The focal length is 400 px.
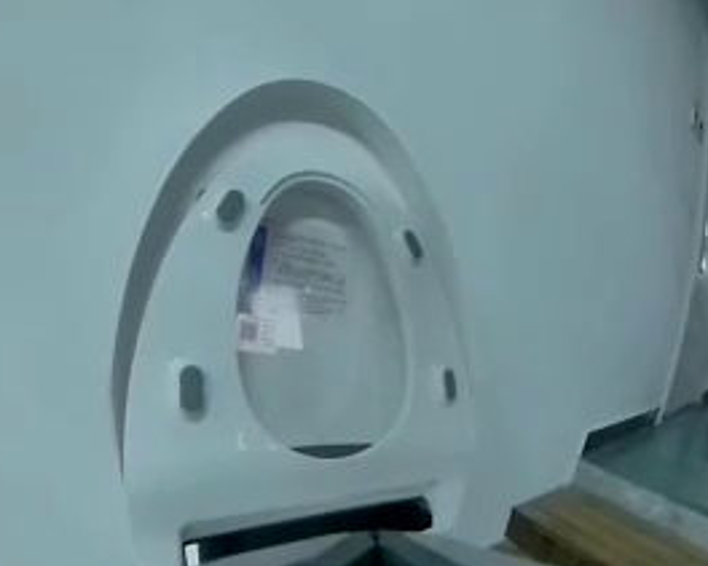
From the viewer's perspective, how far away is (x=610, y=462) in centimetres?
111.4

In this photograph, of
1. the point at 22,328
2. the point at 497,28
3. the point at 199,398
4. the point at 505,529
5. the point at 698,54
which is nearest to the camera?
the point at 199,398

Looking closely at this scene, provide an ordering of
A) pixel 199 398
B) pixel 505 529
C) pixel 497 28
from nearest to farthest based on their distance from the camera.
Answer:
pixel 199 398, pixel 497 28, pixel 505 529

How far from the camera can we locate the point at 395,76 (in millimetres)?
597

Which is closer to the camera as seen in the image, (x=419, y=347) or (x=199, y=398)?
(x=199, y=398)

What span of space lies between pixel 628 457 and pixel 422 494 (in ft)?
3.87

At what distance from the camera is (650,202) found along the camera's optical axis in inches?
45.27

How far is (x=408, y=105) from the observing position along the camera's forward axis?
615mm

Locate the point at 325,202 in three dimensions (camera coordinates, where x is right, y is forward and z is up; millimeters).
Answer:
(-34, 486, 97)

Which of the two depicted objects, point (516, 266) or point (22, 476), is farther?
point (516, 266)

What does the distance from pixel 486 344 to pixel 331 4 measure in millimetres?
653

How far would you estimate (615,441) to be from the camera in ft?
4.14

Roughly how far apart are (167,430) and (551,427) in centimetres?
100.7

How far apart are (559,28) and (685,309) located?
1.42 m

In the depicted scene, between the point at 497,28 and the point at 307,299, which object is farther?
the point at 497,28

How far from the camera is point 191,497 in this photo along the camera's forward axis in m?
0.29

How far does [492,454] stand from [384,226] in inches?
25.72

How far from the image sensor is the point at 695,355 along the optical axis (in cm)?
172.8

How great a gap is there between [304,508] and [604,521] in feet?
3.36

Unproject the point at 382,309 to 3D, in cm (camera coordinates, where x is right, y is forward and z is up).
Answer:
(3.5, 49.9, -3.3)

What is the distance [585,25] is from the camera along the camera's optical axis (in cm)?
86.5

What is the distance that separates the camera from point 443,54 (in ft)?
2.10

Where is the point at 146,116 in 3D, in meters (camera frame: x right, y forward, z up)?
(-0.237, 0.431, 0.196)
